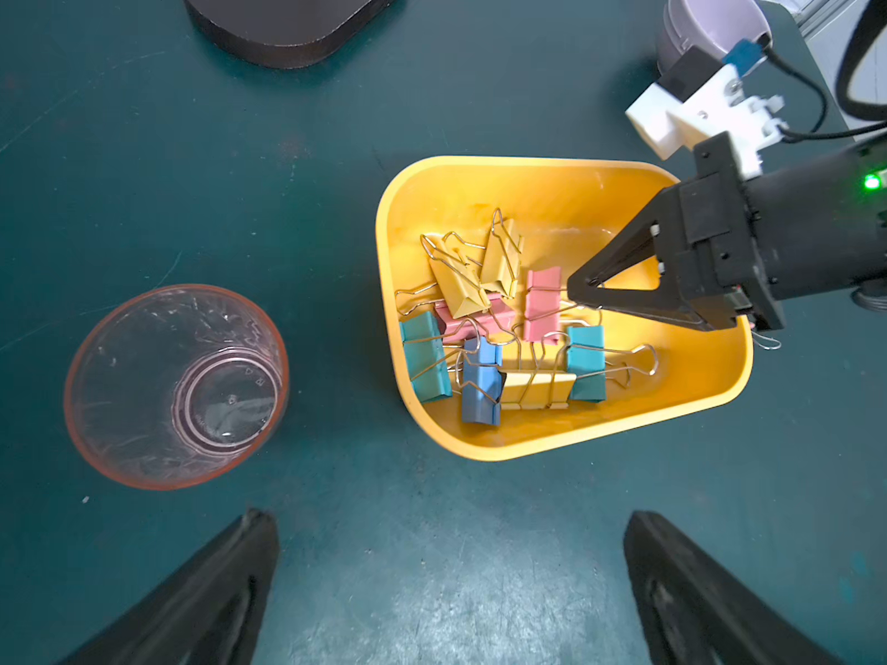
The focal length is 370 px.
The pink binder clip located at (496, 320) within 0.4 meters of the fingers' ends? -> Yes
